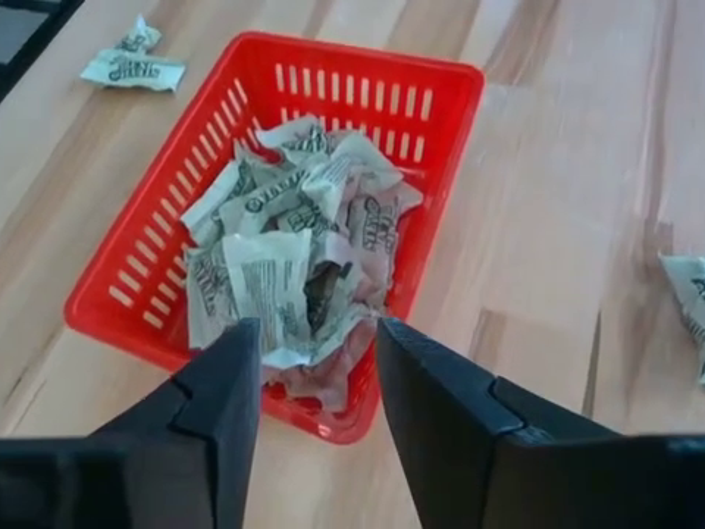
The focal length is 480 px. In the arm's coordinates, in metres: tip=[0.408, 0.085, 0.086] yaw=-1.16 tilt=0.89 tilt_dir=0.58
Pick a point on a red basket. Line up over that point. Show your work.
Red basket: pixel (398, 96)
Where the gripper would land: (350, 397)
Offset right in the picture ~ 0.029 m
Offset up in the picture ~ 0.129 m
Picture right, in the arm's axes = (cos(yaw), sin(yaw)) = (cos(-1.16), sin(-1.16)) = (0.399, -0.917)
Picture up, in the arm's axes = (-sin(yaw), cos(yaw)) = (0.917, 0.399)
Move = offset right * picture right + offset up * picture up = 0.029 * (0.399, -0.917) + 0.129 * (0.917, 0.399) = (0.130, 0.025) m
Goal = tip + move = (0.408, 0.085) + (0.130, 0.025) = (0.538, 0.110) m
Distance to move = sqrt(0.130**2 + 0.025**2) = 0.132 m
Lined up to begin with (within 0.02 m)? 0.132 >= 0.02, so no
